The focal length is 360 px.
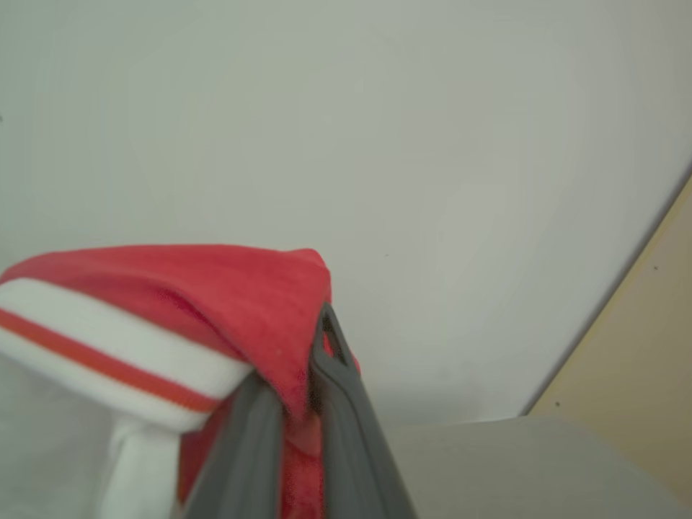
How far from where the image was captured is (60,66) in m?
0.324

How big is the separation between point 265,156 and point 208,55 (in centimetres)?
10.3

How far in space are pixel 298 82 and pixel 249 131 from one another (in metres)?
0.067

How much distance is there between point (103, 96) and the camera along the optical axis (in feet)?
1.112

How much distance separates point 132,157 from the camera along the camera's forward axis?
341 mm

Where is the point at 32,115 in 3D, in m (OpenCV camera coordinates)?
(-0.316, -0.148, 0.326)

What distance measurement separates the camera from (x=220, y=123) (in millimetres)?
345

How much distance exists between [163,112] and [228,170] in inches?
3.12

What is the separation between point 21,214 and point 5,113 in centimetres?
10.3

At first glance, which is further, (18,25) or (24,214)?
(24,214)

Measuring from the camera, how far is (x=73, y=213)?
364 millimetres

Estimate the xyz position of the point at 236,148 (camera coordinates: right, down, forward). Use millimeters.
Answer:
(-112, -112, 357)

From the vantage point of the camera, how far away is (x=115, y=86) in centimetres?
33.3

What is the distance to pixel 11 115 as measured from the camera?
0.318m

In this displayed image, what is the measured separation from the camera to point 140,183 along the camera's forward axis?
0.345 m
